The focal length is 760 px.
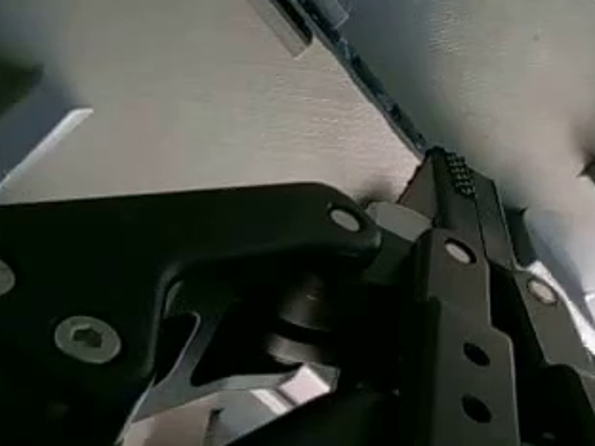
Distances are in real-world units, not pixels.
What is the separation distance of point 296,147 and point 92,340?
0.411 feet

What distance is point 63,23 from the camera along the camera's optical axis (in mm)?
189

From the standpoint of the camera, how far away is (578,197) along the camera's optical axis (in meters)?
0.199

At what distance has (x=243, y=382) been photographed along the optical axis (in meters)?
0.113

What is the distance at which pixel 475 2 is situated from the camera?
0.582 feet

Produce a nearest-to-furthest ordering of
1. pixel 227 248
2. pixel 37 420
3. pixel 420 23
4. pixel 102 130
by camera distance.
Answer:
pixel 37 420, pixel 227 248, pixel 420 23, pixel 102 130

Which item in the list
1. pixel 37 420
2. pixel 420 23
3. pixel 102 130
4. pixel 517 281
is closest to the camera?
pixel 37 420

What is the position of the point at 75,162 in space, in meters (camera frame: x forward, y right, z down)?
(0.206, -0.057, -0.015)

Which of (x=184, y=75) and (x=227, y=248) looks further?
(x=184, y=75)

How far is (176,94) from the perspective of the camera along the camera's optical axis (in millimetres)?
194

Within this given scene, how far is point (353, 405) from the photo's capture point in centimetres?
8.7

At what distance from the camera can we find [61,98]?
19.6cm

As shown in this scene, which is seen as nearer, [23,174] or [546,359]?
[546,359]

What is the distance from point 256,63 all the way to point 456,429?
0.129 m

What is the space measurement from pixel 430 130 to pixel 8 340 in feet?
0.453

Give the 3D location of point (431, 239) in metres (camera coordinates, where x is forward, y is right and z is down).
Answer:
(0.122, 0.022, 0.003)

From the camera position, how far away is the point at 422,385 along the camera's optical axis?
3.33 inches

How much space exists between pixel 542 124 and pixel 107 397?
14.7 cm

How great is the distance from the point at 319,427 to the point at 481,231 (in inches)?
2.66

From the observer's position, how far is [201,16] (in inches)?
7.27

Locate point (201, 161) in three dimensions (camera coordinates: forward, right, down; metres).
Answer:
(0.203, -0.025, -0.016)

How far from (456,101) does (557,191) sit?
1.52 inches

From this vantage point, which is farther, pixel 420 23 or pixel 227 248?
pixel 420 23
